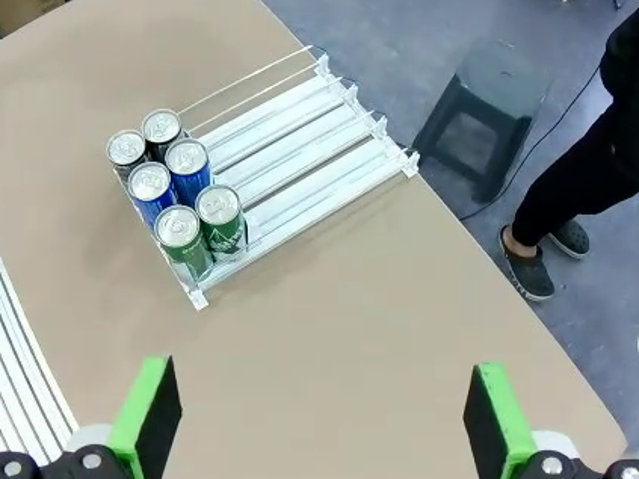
Of the two, the grey stool @ (488, 95) and the surface at (151, 9), the one nearest the camera is the surface at (151, 9).
Of the two, the dispenser @ (314, 133) and the surface at (417, 24), the one nearest the camera is the dispenser @ (314, 133).
Of the two, the surface at (449, 141) and the surface at (80, 176), the one nearest the camera is the surface at (80, 176).
Of the two, the surface at (375, 366) and the surface at (82, 145), the one nearest the camera is the surface at (375, 366).
